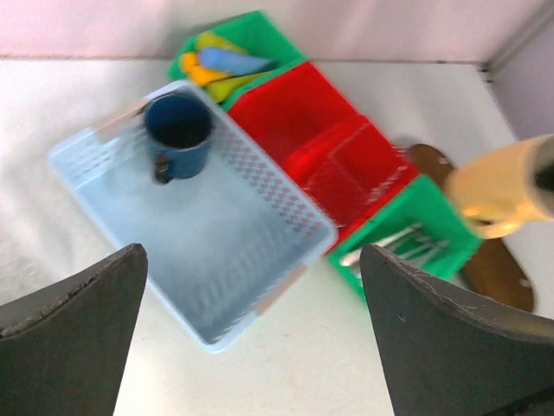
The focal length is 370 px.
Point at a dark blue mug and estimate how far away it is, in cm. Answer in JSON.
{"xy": [178, 119], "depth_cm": 51.3}
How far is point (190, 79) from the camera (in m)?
0.542
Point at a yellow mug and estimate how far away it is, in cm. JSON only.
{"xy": [497, 197], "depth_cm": 35.7}
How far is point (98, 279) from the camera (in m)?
0.106
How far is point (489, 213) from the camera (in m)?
0.369
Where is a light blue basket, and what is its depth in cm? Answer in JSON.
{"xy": [231, 230], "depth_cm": 51.3}
